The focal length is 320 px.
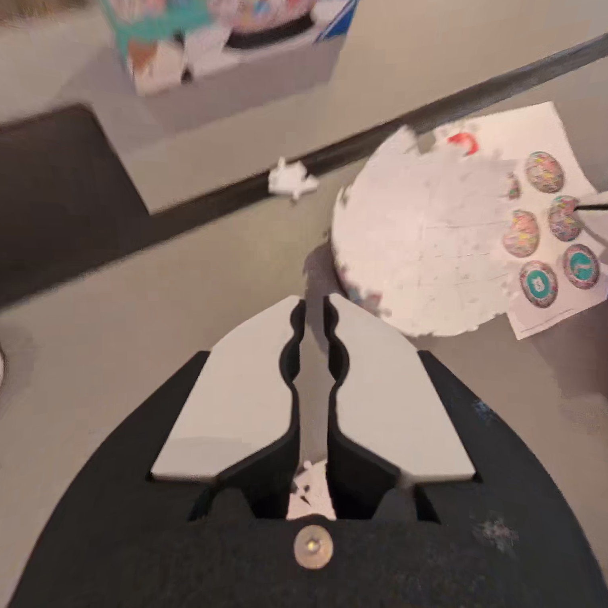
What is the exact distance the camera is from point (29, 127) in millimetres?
237

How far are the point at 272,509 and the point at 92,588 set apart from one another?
205 millimetres

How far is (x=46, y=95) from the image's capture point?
244 mm

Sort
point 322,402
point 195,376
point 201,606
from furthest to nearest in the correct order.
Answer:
point 322,402 > point 195,376 > point 201,606

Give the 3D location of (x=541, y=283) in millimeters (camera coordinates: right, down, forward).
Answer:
(226, -18, 297)

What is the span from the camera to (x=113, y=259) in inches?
9.11

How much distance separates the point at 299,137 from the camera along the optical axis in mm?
275

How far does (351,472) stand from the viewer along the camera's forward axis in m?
0.068

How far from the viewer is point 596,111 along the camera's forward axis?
347 millimetres

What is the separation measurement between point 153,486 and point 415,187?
0.236 meters

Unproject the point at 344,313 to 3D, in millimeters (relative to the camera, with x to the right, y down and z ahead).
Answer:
(14, 4, 111)

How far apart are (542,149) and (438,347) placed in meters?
0.237

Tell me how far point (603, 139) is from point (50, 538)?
512 millimetres

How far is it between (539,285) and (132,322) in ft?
1.145

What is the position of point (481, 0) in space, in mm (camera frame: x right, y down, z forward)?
(183, -307, 340)

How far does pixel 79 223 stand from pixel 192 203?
2.96 inches

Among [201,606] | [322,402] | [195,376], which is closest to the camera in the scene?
[201,606]

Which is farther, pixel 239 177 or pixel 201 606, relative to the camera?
pixel 239 177

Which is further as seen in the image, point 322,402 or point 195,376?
point 322,402

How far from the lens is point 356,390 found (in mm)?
80

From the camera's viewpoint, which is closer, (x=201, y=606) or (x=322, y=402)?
(x=201, y=606)

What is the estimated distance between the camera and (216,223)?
0.250 m

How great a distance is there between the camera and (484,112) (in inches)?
12.49
